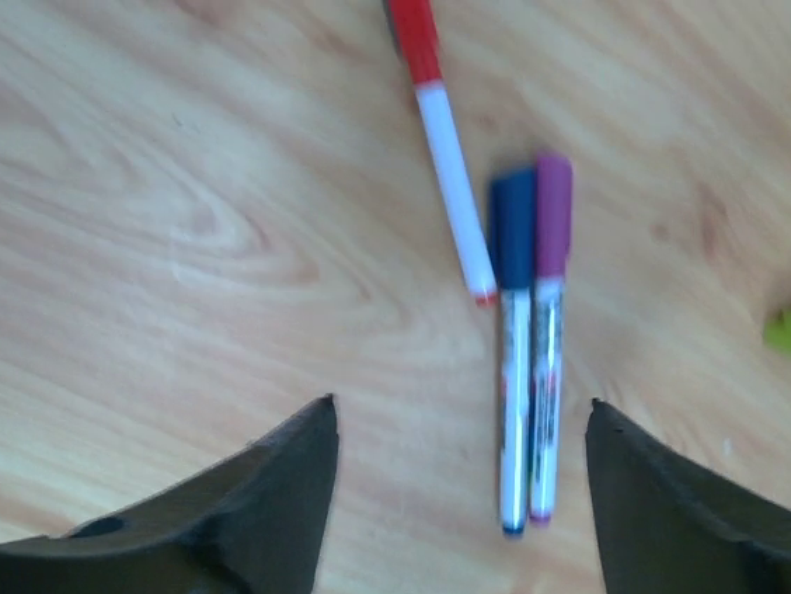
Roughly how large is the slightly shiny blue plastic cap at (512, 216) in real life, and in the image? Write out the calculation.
Physical size ≈ 3.9 cm
Endpoints: (512, 170), (512, 289)
Size in pixels = 289 − 170 = 119 px
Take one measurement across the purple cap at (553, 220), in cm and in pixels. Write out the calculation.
Physical size ≈ 3.9 cm
Endpoints: (553, 276), (555, 155)
Size in pixels = √((555 − 553)² + (276 − 155)²) = 121 px
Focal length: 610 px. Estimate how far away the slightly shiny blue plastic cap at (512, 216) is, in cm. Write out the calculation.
Depth = focal length × physical size ÷ size in pixels = 610 × 3.9 ÷ 119 = 20.0 cm
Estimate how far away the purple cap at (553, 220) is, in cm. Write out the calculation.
Depth = focal length × physical size ÷ size in pixels = 610 × 3.9 ÷ 121 = 19.7 cm
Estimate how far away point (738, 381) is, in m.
0.250
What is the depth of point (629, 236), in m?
0.219
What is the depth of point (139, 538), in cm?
6.8
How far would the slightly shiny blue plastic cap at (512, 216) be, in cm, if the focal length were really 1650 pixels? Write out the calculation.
Depth = focal length × physical size ÷ size in pixels = 1650 × 3.9 ÷ 119 = 54.1 cm
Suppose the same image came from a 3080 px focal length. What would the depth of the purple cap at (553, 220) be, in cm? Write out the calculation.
Depth = focal length × physical size ÷ size in pixels = 3080 × 3.9 ÷ 121 = 99.3 cm
